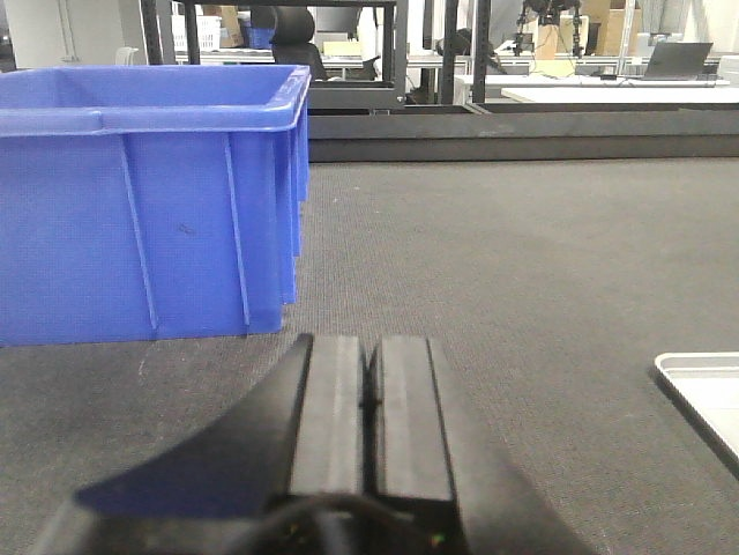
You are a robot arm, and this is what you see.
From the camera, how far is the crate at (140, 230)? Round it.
Somewhere near 15 in.
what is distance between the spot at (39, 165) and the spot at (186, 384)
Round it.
Roughly 7 in.
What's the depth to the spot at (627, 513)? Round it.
Depth: 11 in.
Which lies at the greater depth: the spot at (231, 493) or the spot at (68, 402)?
It's the spot at (68, 402).
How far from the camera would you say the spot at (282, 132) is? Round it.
Somewhere near 15 in.
